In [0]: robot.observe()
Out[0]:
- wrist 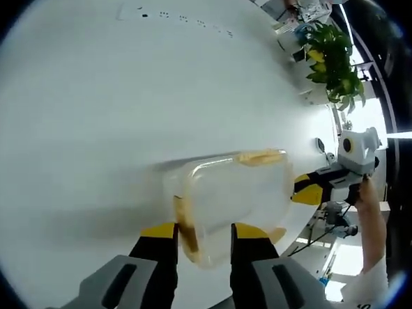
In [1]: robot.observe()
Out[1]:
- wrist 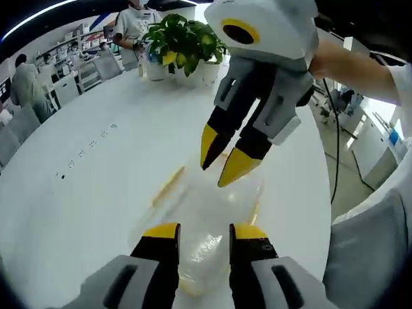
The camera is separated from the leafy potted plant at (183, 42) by 401 millimetres.
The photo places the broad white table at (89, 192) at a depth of 217 millimetres.
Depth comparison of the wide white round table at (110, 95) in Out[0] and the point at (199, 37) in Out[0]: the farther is the point at (199, 37) in Out[0].
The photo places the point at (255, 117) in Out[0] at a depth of 272 millimetres.
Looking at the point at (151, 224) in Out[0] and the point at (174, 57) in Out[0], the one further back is the point at (174, 57) in Out[0].
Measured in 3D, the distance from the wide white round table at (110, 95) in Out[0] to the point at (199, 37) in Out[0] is 203 millimetres.
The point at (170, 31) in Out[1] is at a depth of 375 millimetres.
